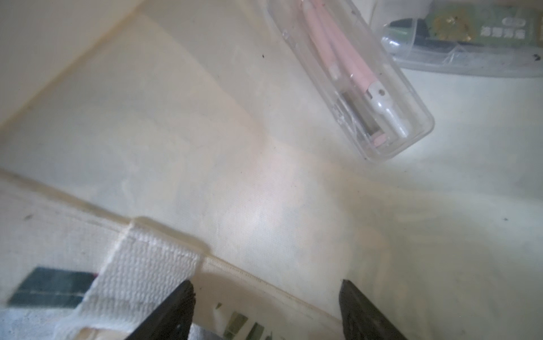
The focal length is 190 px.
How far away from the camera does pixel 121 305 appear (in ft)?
0.301

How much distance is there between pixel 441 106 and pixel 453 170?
4.6 centimetres

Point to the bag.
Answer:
(205, 152)

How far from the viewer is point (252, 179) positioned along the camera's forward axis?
0.374 ft

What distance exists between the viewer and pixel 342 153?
4.92 inches

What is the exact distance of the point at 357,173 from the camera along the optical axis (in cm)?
12.2

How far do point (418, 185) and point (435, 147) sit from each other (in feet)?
0.096

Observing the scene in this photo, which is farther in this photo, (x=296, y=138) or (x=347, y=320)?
(x=296, y=138)

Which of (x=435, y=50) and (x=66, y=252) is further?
(x=435, y=50)

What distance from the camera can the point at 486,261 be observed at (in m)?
0.111

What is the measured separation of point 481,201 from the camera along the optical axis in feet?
0.390

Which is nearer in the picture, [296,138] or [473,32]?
[296,138]

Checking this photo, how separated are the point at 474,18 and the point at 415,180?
149 mm

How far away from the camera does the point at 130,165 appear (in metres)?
0.096

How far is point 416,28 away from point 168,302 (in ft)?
0.796

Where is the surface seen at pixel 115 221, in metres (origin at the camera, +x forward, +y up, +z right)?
(0.092, -0.020, -0.072)

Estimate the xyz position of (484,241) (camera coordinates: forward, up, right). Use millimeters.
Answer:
(114, -35, 132)

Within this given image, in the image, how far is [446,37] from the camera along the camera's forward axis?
15.3cm
